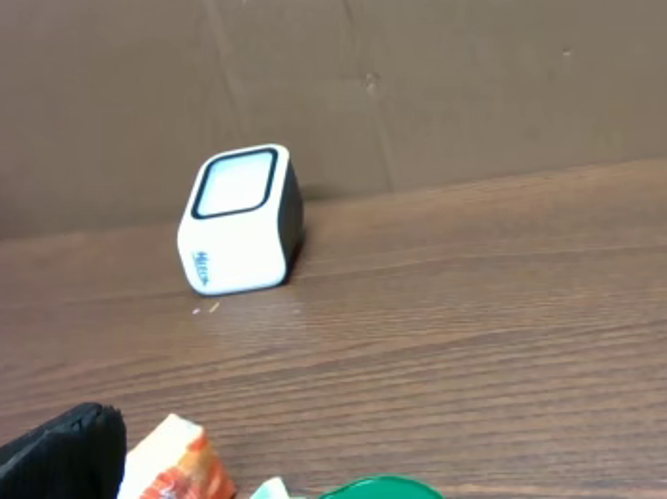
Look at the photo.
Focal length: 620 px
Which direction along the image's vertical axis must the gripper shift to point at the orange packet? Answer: down
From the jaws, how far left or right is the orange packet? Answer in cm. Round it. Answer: left by 12 cm
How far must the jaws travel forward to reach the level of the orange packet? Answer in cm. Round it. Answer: 14 cm
